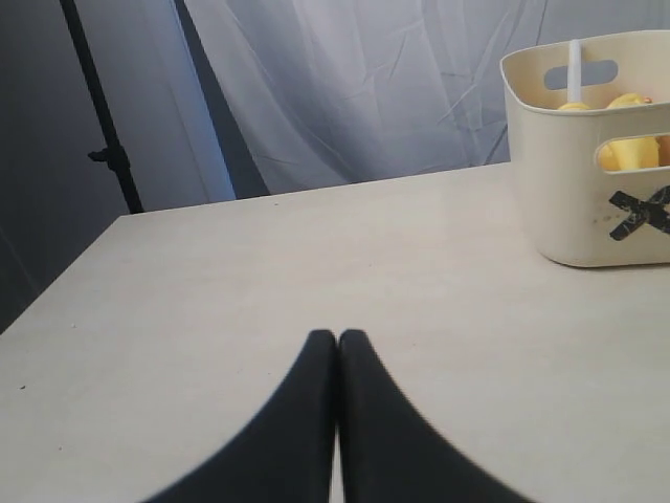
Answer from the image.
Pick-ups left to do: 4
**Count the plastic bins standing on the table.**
There is one bin on the table.

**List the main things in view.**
A table, a bin with yellow items, a curtain, a black pole and dark gripper fingers.

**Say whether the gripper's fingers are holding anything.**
The gripper's fingers are empty.

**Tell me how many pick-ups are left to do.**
There are 4 pick-ups left to do.

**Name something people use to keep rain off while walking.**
People use an umbrella to keep the rain off.

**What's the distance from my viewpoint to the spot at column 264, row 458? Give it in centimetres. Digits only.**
6.8

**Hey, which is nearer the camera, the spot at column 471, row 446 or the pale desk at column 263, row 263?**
spot at column 471, row 446

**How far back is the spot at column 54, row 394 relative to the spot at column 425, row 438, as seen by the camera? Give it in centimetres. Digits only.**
36.3

